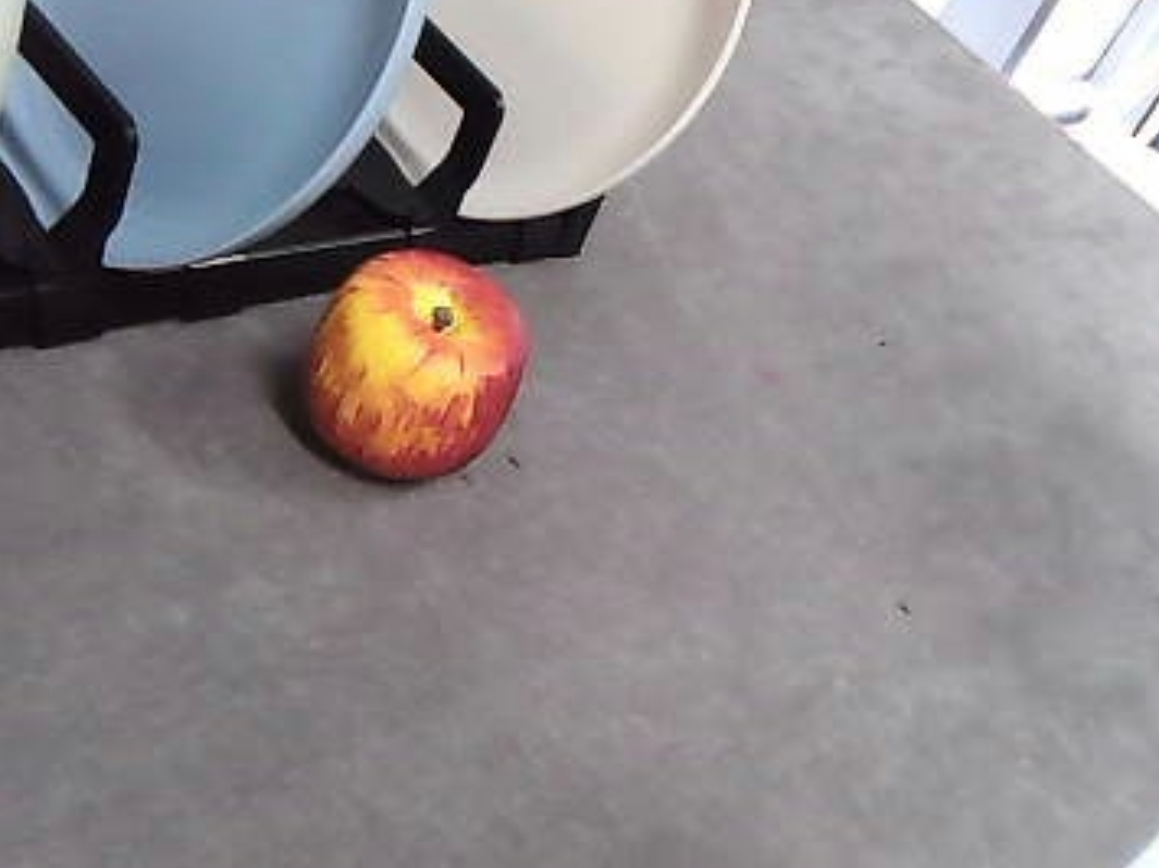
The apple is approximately 0.066 m in width.
